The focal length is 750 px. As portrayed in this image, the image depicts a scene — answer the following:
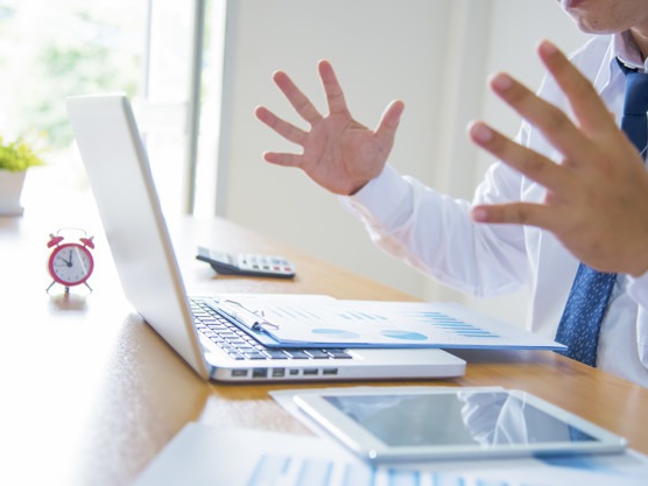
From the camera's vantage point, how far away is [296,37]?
2974mm

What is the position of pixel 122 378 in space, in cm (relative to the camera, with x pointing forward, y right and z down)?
(63, -17, 11)

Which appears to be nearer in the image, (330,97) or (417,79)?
(330,97)

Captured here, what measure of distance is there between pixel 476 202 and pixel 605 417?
90 centimetres

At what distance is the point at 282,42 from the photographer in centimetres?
295

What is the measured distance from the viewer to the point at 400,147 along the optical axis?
3258mm

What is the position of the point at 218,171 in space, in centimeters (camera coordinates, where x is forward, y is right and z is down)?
(294, -41, -28)

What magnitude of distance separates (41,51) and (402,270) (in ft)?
19.3

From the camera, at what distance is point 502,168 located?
1473 millimetres

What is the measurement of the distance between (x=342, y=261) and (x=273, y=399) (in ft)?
8.56

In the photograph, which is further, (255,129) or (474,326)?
(255,129)

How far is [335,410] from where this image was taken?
0.55 meters

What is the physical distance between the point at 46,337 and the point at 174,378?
0.19 meters

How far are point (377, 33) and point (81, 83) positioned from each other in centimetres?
585

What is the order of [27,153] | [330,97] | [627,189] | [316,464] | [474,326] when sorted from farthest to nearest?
[27,153], [330,97], [474,326], [627,189], [316,464]

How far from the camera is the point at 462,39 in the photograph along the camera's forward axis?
10.2 feet

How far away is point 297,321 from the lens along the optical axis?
779 millimetres

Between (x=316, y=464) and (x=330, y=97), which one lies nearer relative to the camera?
(x=316, y=464)

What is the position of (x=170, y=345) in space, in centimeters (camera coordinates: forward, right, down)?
(73, -15, 10)

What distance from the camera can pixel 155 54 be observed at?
3273 mm

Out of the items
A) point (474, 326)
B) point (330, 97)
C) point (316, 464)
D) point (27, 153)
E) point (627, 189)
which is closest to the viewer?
point (316, 464)

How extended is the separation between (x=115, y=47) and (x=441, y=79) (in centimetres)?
534

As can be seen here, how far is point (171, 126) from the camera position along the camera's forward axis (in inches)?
119
